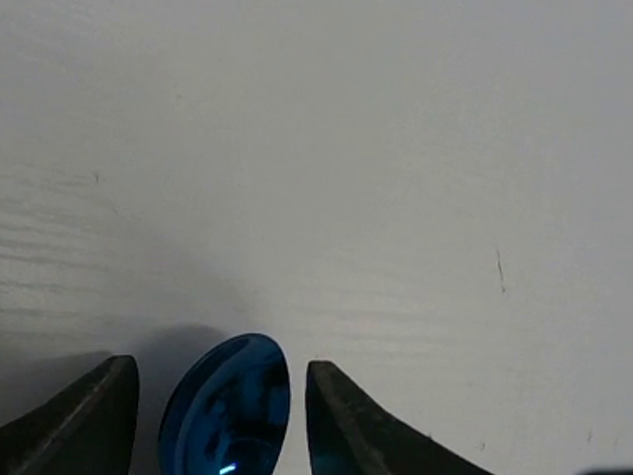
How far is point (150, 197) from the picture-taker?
15.3cm

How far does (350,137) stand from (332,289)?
0.146ft

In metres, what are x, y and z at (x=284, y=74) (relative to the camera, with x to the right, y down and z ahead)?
(-0.009, -0.044, 0.180)

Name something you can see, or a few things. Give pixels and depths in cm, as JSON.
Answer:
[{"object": "spoon bowl", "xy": [227, 424], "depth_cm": 13.9}]

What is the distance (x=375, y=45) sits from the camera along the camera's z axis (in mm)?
202

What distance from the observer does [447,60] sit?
22.3 cm

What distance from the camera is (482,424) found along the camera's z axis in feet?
0.75

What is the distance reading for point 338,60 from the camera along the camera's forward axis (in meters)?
0.19

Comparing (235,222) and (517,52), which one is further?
(517,52)

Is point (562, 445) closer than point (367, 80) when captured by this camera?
No

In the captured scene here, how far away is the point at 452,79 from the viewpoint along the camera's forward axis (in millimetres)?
223

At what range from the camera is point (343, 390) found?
118 millimetres

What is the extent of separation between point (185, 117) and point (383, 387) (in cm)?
10.0

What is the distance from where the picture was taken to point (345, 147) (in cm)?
19.3

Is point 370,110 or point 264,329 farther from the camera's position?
point 370,110

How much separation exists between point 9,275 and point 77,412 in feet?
0.15

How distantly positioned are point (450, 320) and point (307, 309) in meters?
0.06

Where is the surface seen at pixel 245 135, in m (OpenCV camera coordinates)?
(-0.019, -0.026, 0.171)
